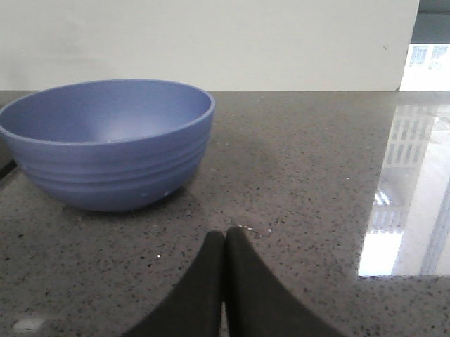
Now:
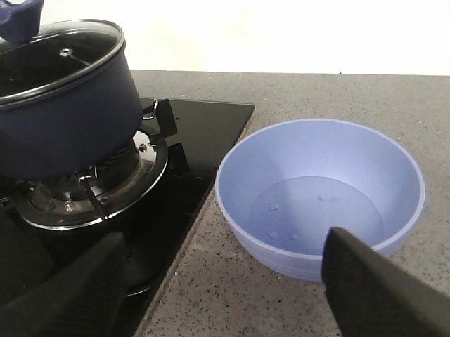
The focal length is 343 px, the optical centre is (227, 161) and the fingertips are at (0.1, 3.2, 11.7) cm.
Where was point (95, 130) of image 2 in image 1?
out of view
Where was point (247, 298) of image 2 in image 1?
[36, 248]
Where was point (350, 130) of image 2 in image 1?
[158, 87]
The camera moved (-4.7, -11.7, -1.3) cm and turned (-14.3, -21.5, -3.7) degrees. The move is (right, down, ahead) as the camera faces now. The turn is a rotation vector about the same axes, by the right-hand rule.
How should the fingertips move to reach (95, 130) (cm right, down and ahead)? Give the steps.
Match in image 1: out of view, so can't triangulate
Depth ≈ 30.5 cm
Right of the camera = (x - centre x) · depth / focal length = (95 - 227) · 30.5 / 343 = -11.7 cm
Down from the camera = (y - centre y) · depth / focal length = (130 - 161) · 30.5 / 343 = -2.8 cm
From the fingertips = (right, down, depth) - fingertips = (-11.7, -2.8, 30.5) - (0.1, 3.2, 11.7) = (-11.8, -6.0, 18.8) cm
Between the fingers? no
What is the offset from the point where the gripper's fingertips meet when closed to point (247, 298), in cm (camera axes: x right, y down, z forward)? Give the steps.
Match in image 1: (36, 248)
Lens distortion: small
With the camera's turn undone = (36, 248) rotated by (14.3, 21.5, 3.7) degrees = (182, 148)
Parallax in y = 148 - 298 = -150 px
Pixels from centre = 148 - 161 = -13 px
Depth = (focal length · move down - pixels from centre · move ahead) / parallax = (343 · (-11.7) - (-13) · (-1.3)) / (-150) = (-4013.1 - 16.9) / (-150) = -4030 / (-150) = 26.9 cm
Right of the camera = (x - centre x) · depth / focal length = (247 - 227) · 26.9 / 343 = 1.6 cm
Down from the camera = (y - centre y) · depth / focal length = (298 - 161) · 26.9 / 343 = 10.7 cm
From the fingertips = (right, down, depth) - fingertips = (1.6, 10.7, 26.9) - (0.1, 3.2, 11.7) = (1.5, 7.5, 15.2) cm
Between the fingers? no
